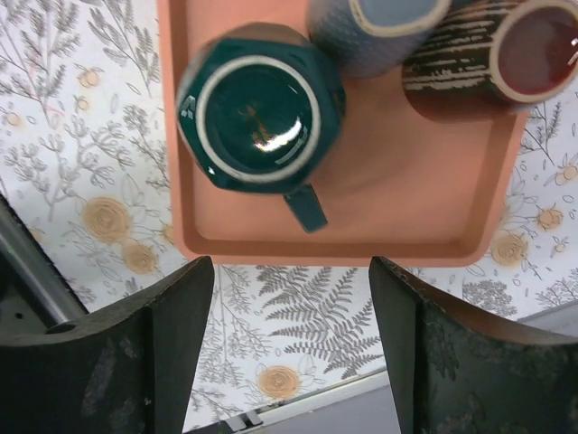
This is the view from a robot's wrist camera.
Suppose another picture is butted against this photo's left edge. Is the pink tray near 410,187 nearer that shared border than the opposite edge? no
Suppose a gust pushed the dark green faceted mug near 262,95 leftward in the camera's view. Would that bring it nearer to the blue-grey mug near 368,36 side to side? no
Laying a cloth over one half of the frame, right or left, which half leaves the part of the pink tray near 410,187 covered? right
